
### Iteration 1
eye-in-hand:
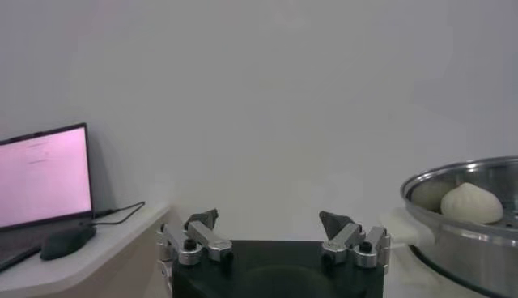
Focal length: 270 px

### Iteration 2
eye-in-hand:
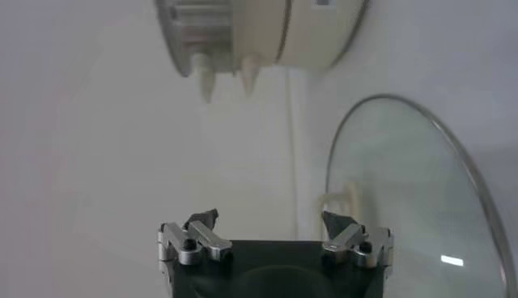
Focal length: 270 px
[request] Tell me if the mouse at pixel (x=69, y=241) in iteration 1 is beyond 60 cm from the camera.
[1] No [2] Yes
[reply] [1]
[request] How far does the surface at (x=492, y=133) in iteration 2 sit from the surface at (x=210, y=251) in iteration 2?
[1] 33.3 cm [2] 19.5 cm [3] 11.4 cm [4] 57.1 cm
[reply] [2]
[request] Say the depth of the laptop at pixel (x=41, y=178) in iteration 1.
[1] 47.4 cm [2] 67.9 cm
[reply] [2]
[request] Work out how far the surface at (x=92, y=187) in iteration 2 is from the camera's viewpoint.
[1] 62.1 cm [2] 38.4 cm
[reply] [1]
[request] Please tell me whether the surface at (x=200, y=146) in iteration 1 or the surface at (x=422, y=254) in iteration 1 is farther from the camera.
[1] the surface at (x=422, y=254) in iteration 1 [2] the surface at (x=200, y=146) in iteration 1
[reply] [2]
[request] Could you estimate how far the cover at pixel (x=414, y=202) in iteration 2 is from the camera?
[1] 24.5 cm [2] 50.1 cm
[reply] [1]
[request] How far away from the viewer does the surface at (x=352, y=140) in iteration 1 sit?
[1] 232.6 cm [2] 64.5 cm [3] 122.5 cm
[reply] [2]
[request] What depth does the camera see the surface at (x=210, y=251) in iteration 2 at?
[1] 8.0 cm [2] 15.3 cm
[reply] [2]
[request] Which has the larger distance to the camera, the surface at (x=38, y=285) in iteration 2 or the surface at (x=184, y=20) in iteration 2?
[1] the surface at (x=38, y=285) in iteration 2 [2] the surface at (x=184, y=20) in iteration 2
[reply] [1]
